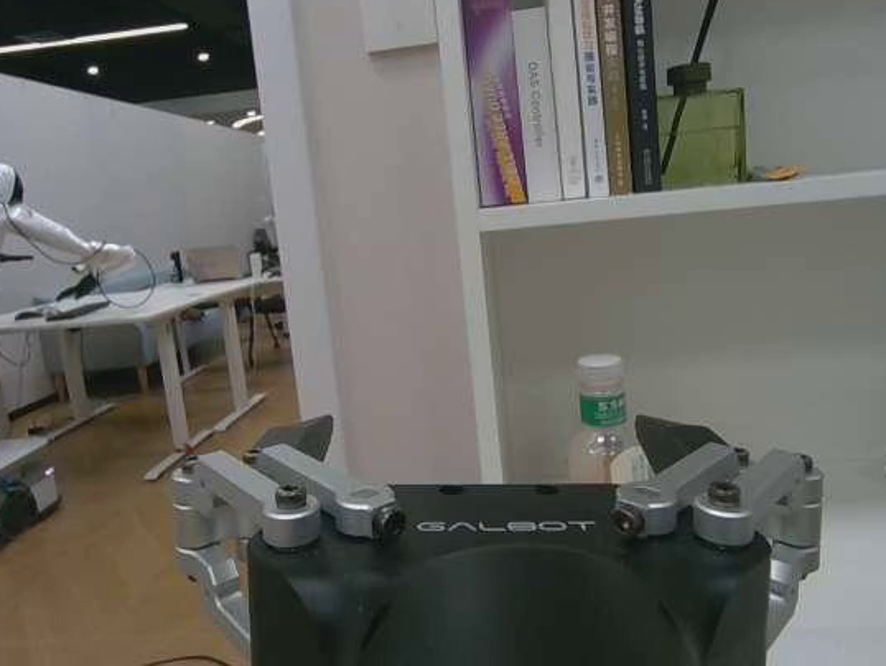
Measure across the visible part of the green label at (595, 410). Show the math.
True size ≈ 3.9 cm
Edges: (580, 411), (624, 409)
Size in the image = √((624 - 580)² + (411 - 409)²) = 44 px
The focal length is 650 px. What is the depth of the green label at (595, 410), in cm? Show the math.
Distance from the camera = focal length · true size / size in the image = 650 · 3.9 / 44 = 57.6 cm
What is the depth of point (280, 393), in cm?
407.0
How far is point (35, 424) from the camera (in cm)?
377.1
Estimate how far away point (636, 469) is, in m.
0.56
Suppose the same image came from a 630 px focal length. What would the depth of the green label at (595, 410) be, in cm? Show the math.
Distance from the camera = focal length · true size / size in the image = 630 · 3.9 / 44 = 55.8 cm
